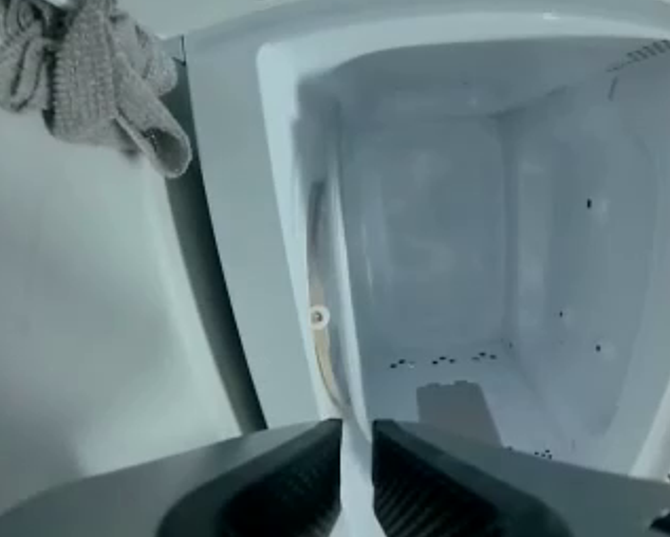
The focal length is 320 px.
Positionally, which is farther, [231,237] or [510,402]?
[510,402]

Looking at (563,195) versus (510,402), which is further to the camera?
(510,402)

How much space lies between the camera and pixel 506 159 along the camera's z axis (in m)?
0.31

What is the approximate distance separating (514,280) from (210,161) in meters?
0.34

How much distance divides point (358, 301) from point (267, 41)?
0.990 feet

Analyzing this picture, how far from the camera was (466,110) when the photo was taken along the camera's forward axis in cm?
29.4

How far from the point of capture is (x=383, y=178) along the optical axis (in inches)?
13.39

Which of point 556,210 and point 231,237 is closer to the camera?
point 231,237

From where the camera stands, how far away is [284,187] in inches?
4.70

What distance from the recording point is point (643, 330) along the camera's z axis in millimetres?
137

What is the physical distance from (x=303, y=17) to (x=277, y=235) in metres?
0.08

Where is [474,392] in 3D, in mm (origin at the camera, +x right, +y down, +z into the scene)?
(154, 138, 322)

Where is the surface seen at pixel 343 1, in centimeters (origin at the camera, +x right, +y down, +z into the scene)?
(0.2, -8.3, 8.2)

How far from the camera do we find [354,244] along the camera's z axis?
13.87 inches

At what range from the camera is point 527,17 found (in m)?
0.08

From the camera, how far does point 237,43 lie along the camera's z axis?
9.7 centimetres

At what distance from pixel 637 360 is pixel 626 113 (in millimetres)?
147

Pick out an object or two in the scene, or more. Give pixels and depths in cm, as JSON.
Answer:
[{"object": "grey rag", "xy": [81, 79], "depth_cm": 5.8}]
